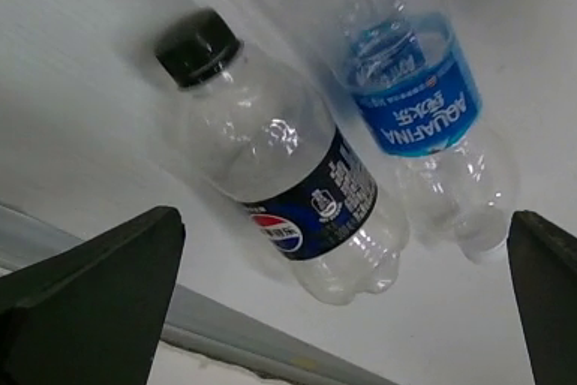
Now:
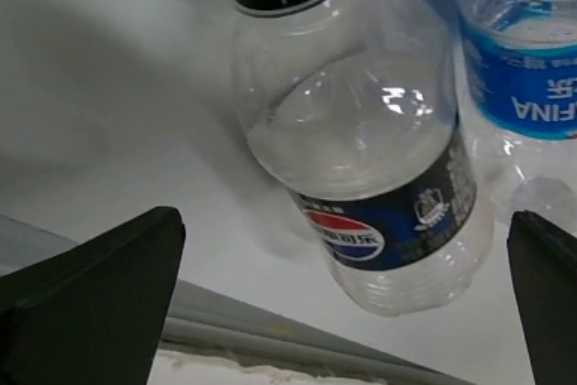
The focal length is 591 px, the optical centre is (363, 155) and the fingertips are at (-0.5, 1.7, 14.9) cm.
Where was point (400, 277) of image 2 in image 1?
[328, 264]
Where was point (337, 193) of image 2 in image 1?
[255, 195]
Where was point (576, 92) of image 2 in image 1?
[415, 118]
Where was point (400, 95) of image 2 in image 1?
[275, 124]
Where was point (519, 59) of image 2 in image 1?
[369, 101]
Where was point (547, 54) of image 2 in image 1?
[382, 94]
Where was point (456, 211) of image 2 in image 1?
[352, 210]
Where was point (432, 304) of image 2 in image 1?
[368, 290]
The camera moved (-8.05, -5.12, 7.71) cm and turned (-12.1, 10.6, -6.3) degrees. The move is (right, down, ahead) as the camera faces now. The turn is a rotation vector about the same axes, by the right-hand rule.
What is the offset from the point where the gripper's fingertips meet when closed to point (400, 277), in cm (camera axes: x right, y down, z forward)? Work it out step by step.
In image 1: (328, 264)
Lens distortion: small
With the camera's turn undone = (328, 264) rotated by (12.1, -10.6, 6.3) degrees = (212, 129)
Shift in x = 212 - 400 = -188 px
Pixels from centre = 212 - 363 = -151 px
Depth = (focal length * move right - pixels from centre * move ahead) / shift = (591 * (-8.05) - (-151) * 7.71) / (-188) = (-4757.55 - (-1164.21)) / (-188) = -3593.34 / (-188) = 19.1 cm
Right of the camera = (x - centre x) * depth / focal length = (400 - 363) * 19.1 / 591 = 1.2 cm
Down from the camera = (y - centre y) * depth / focal length = (277 - 155) * 19.1 / 591 = 3.9 cm
From the fingertips = (right, down, depth) - fingertips = (1.2, 3.9, 19.1) - (-0.5, 1.7, 14.9) = (1.7, 2.2, 4.2) cm
If I closed now, would that point be between the fingertips? no
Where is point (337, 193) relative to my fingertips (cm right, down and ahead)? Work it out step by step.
In image 1: (255, 195)
Lens distortion: small
With the camera's turn undone = (255, 195) rotated by (12.1, -10.6, 6.3) degrees = (138, 49)
Shift in x = 138 - 337 = -199 px
Pixels from centre = 138 - 363 = -225 px
Depth = (focal length * move right - pixels from centre * move ahead) / shift = (591 * (-8.05) - (-225) * 7.71) / (-199) = (-4757.55 - (-1734.75)) / (-199) = -3022.8 / (-199) = 15.2 cm
Right of the camera = (x - centre x) * depth / focal length = (337 - 363) * 15.2 / 591 = -0.7 cm
Down from the camera = (y - centre y) * depth / focal length = (193 - 155) * 15.2 / 591 = 1.0 cm
From the fingertips = (right, down, depth) - fingertips = (-0.7, 1.0, 15.2) - (-0.5, 1.7, 14.9) = (-0.2, -0.7, 0.3) cm
If I closed now, would that point be between the fingertips? maybe
